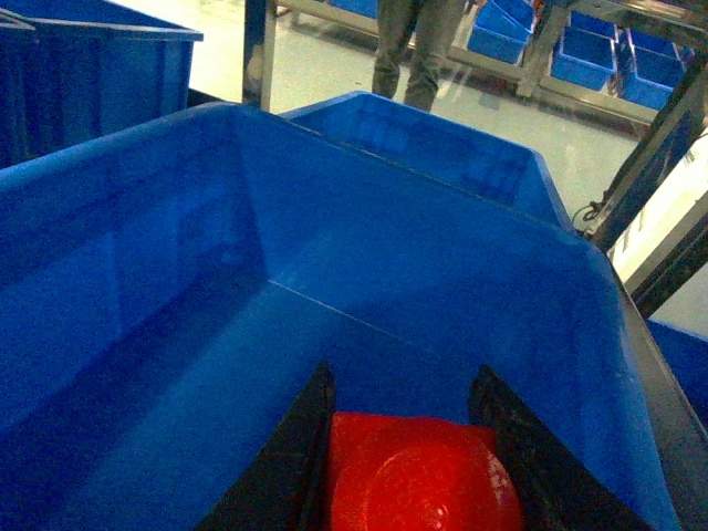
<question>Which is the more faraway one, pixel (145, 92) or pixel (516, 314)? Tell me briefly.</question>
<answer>That's pixel (145, 92).</answer>
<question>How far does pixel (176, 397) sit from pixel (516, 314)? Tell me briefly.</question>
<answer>Looks like 27.8 centimeters.</answer>
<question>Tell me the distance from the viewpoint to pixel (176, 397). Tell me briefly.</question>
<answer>It's roughly 32.9 centimeters from the lens.</answer>
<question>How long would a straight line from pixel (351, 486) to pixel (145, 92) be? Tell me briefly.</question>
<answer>Best guess: 82.3 centimeters.</answer>
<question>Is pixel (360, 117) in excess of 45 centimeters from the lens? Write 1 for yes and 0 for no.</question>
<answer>1</answer>
